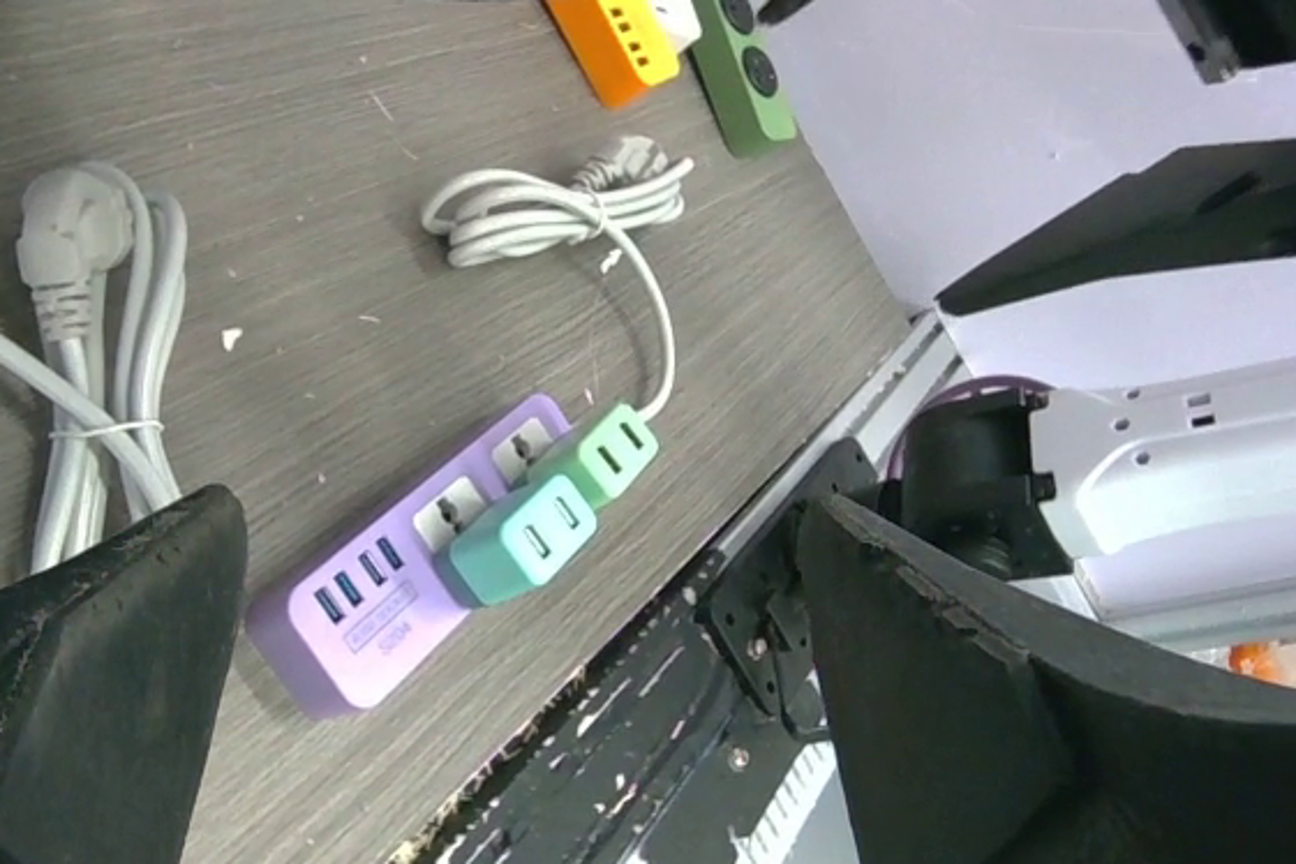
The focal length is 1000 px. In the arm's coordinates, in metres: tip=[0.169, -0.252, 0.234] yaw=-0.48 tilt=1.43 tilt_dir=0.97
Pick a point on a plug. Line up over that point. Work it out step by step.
Plug: pixel (606, 451)
Spot straight below the gripper: (66, 729)
Error right in the image ≈ 0.150 m
Error up in the image ≈ 0.108 m
Image right, in the arm's axes = (cos(yaw), sin(yaw)) = (cos(-0.48), sin(-0.48)) = (0.887, -0.462)
Image up, in the arm's axes = (-sin(yaw), cos(yaw)) = (0.462, 0.887)
Move = error right × image right + error up × image up = 0.150 × (0.887, -0.462) + 0.108 × (0.462, 0.887) = (0.183, 0.026) m
Target = tip + move = (0.169, -0.252) + (0.183, 0.026) = (0.352, -0.226) m
Distance to move = √(0.183² + 0.026²) = 0.185 m
Lined up already (within 0.02 m)? 0.185 ≥ 0.02, so no
